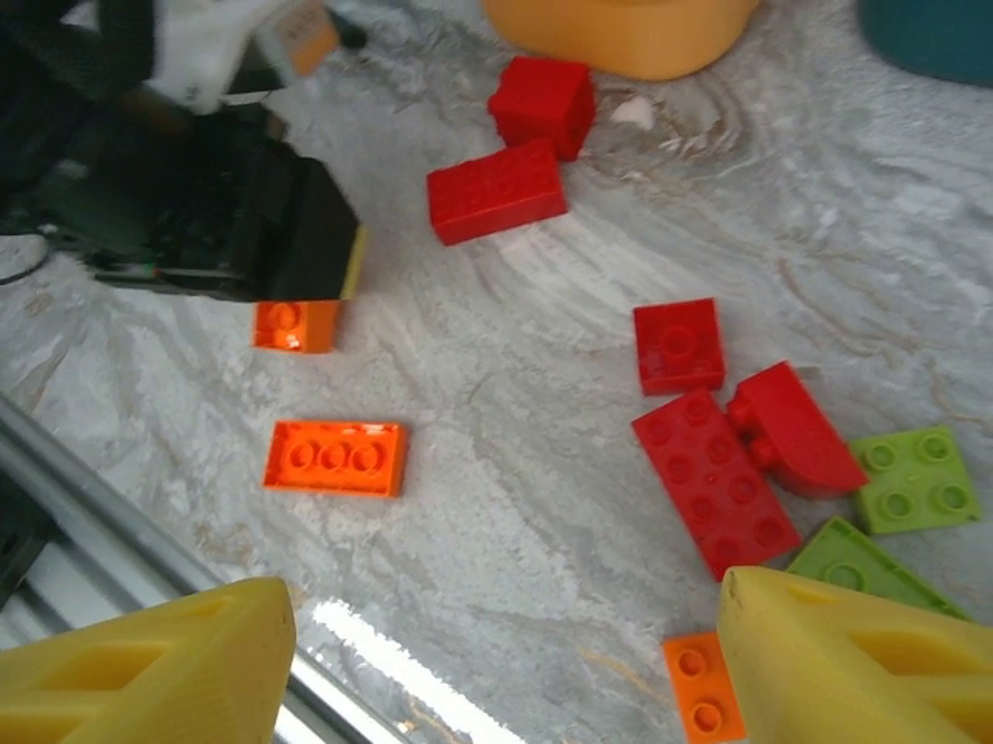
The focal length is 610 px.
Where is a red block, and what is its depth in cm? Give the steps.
Location: (736, 520)
Endpoints: (675, 506), (751, 463)
Apparent size = √((751 - 675)² + (506 - 463)²) = 87 px
Actual size ≈ 3.0 cm
Depth = focal length × actual size / apparent size = 610 × 3.0 / 87 = 21.0 cm
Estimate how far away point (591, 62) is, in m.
0.300
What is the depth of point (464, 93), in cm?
33.2
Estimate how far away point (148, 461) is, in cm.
31.0
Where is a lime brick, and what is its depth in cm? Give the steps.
Location: (919, 489)
Endpoints: (906, 431), (920, 529)
Apparent size = √((920 - 906)² + (529 - 431)²) = 99 px
Actual size ≈ 3.2 cm
Depth = focal length × actual size / apparent size = 610 × 3.2 / 99 = 19.7 cm
